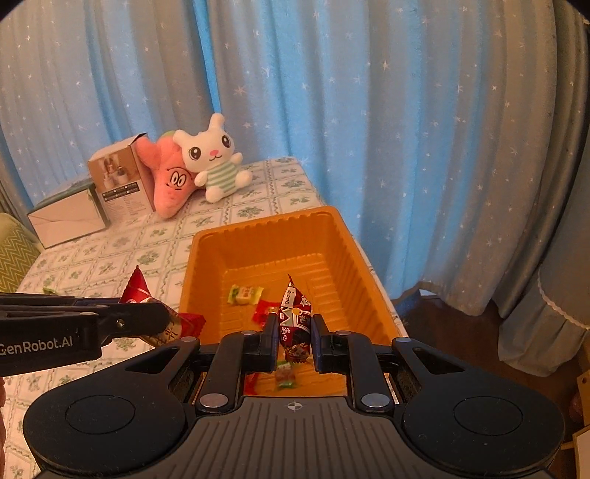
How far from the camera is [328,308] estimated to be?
341 millimetres

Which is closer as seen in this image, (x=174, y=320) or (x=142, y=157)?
(x=174, y=320)

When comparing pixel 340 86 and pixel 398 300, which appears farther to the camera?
pixel 398 300

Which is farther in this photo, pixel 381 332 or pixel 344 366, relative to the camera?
pixel 381 332

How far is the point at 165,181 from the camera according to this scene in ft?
1.861

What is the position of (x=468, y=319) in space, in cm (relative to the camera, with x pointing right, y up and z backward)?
(81.9, -30.0, -108.6)

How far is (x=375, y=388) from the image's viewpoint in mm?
61

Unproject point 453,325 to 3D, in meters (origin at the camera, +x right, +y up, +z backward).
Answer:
(0.725, -0.322, -1.083)

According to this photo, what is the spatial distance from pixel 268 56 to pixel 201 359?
2.415ft

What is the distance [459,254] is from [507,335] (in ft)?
1.467

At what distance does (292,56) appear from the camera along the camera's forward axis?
0.609 metres

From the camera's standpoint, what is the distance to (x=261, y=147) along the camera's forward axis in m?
0.751

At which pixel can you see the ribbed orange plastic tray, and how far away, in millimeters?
(354, 258), 312 millimeters

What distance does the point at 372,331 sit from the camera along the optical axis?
10.14 inches

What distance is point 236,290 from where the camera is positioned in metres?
0.372

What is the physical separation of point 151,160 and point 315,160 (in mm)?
483

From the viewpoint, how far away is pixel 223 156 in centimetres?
55.4

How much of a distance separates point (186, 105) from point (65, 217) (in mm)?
444

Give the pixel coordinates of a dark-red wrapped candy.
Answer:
(295, 317)
